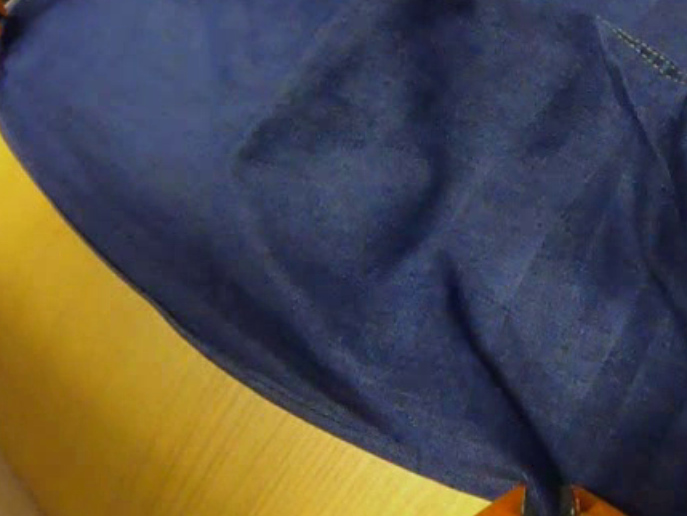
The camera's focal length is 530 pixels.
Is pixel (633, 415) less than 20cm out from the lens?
Yep

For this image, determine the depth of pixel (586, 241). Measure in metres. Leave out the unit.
0.148

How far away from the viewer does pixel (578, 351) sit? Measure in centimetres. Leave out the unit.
13.7

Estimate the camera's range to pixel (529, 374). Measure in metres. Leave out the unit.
0.141

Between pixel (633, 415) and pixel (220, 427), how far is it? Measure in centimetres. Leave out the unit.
14.7

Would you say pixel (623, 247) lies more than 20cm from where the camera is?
Nope

